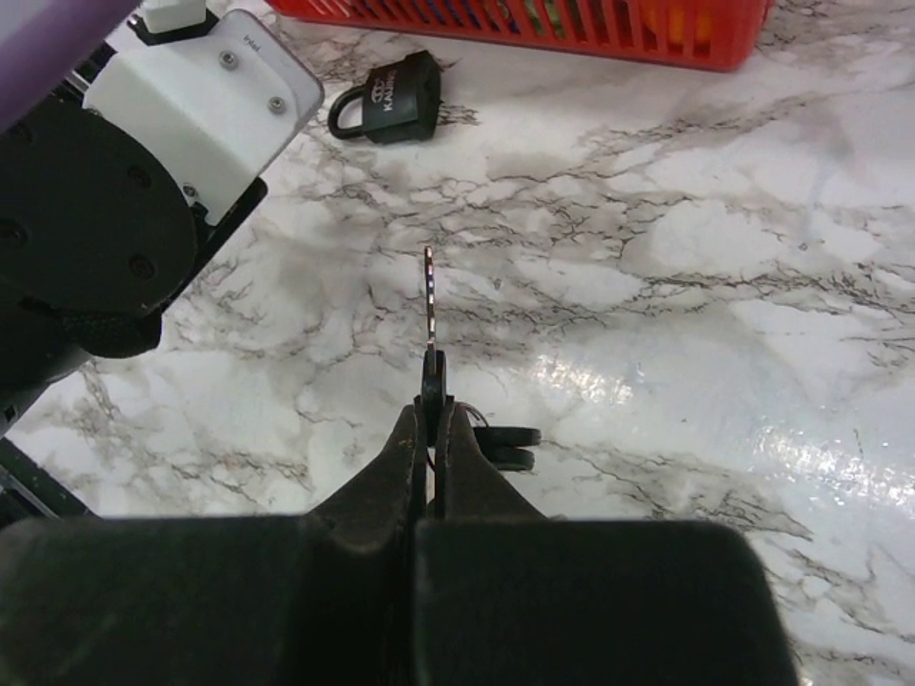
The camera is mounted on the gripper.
Q1. How wide do my fingers need to spread to hold the black padlock at 388,97?
A1. about 5.3 centimetres

Q2. please estimate depth for the black padlock at 388,97
A2. about 38.0 centimetres

